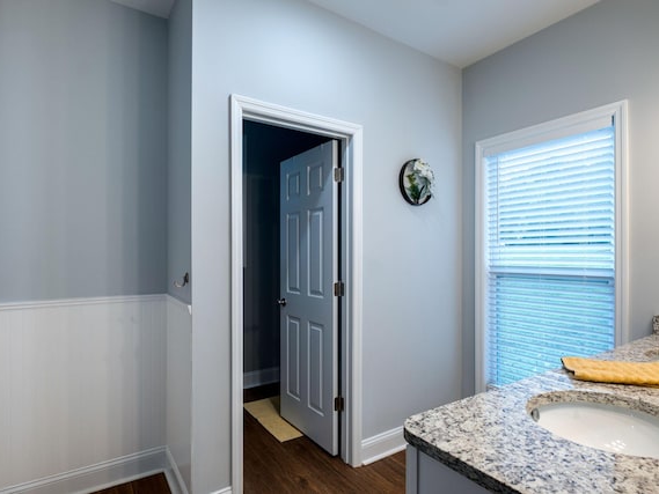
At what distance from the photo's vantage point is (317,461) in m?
2.34

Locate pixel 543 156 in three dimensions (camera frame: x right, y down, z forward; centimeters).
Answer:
(136, -58, 241)

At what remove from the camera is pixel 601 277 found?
217 centimetres

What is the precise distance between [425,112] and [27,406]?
9.71 feet

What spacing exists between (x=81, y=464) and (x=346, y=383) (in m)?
1.53

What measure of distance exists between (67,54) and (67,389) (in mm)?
1781

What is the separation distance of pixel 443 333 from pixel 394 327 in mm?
504

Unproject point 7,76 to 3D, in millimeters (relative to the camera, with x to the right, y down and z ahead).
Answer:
(-1588, -839, 1785)

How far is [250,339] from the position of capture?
361 cm

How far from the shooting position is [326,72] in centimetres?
218

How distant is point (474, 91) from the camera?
111 inches

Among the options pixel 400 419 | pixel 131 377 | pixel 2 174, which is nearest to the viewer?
pixel 2 174

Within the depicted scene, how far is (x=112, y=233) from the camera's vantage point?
2077mm

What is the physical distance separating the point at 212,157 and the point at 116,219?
76 centimetres

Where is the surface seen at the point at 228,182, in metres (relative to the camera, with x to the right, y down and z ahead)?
(-0.51, -0.33, 1.85)

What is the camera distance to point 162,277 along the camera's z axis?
88.3 inches

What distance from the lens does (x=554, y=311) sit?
7.79 feet

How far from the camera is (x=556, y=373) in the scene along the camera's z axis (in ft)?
4.00

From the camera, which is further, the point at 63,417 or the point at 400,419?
the point at 400,419

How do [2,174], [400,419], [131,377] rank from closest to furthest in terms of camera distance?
1. [2,174]
2. [131,377]
3. [400,419]

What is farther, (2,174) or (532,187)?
(532,187)

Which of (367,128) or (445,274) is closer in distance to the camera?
(367,128)

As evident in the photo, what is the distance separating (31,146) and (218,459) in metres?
1.84
